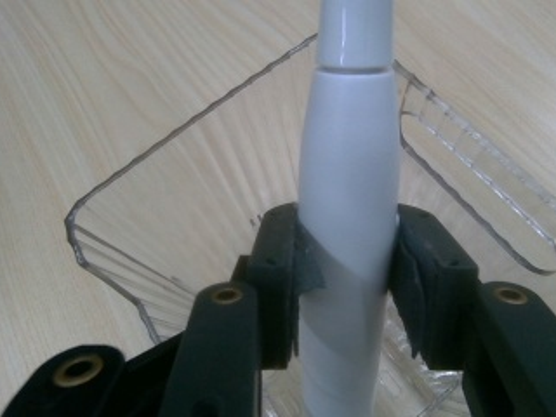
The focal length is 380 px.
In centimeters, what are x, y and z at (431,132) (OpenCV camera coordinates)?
(9.1, -4.5, 21.5)

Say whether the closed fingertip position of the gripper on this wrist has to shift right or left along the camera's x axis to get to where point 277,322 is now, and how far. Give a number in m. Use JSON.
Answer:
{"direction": "left", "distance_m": 0.019}

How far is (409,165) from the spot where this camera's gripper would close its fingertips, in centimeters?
11.6

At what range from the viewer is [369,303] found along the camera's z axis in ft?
0.294

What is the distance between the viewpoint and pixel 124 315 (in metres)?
0.196

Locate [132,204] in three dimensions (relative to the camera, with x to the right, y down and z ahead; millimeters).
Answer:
(-82, -2, 222)

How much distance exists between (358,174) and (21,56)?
1.002 feet

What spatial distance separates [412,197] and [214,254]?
0.110 meters

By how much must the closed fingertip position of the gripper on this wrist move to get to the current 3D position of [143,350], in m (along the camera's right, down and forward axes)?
(-0.083, 0.061, 0.075)

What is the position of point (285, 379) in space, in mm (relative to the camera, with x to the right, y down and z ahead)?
(4, 78, 172)

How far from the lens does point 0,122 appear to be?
0.859ft

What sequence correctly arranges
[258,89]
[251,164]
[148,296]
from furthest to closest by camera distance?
[258,89] > [251,164] > [148,296]

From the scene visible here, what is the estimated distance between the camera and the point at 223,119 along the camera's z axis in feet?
0.783

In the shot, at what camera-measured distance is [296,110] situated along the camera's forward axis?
0.235 meters

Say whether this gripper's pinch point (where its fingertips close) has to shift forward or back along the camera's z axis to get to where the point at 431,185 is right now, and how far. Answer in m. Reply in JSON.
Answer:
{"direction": "forward", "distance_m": 0.090}

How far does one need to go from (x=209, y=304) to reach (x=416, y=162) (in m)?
0.173

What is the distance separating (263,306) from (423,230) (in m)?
0.040

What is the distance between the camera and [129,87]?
0.854 ft

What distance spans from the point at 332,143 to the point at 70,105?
24.0 cm

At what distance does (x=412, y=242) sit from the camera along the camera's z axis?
0.082 m

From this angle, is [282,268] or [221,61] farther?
[221,61]

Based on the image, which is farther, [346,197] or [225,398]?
[346,197]

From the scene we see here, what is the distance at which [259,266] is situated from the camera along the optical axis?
0.071 metres

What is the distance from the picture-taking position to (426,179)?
20.3 centimetres

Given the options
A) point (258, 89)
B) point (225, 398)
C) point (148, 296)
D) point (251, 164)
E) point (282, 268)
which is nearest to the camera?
point (225, 398)

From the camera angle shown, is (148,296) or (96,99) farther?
(96,99)
